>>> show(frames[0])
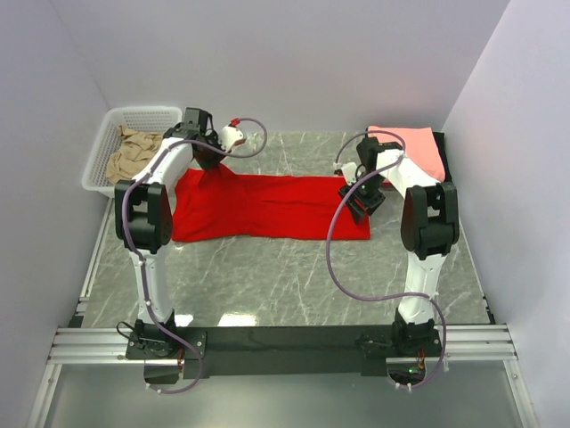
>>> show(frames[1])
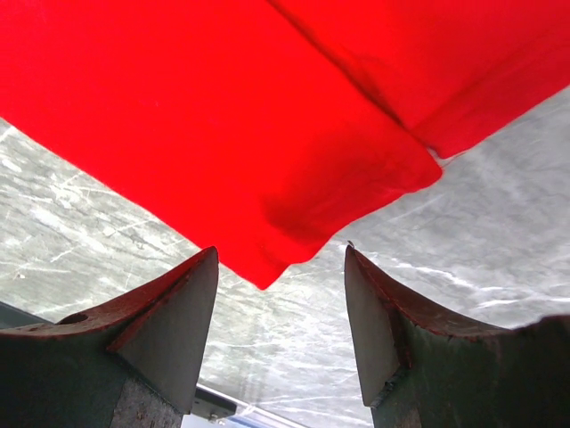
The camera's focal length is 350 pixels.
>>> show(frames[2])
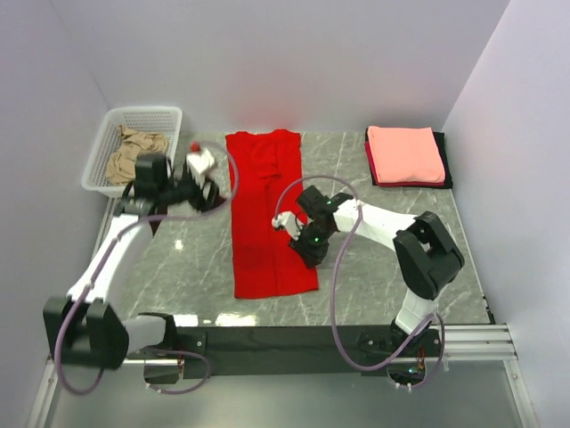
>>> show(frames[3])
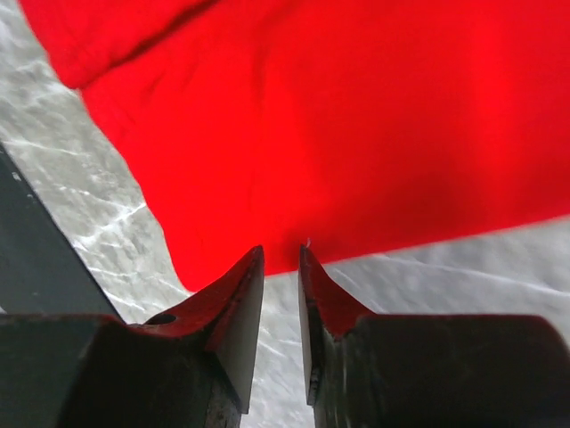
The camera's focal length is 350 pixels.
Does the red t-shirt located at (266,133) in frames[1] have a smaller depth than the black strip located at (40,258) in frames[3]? Yes
